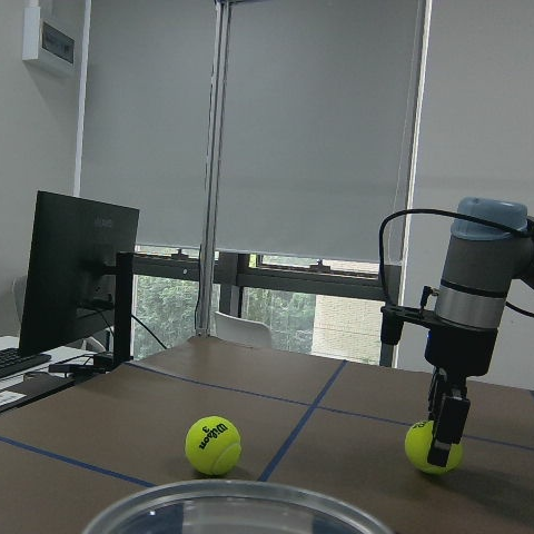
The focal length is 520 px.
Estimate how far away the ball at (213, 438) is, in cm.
59.2
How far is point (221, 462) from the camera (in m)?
0.609
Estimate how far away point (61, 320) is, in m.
1.089
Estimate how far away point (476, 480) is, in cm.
66.6
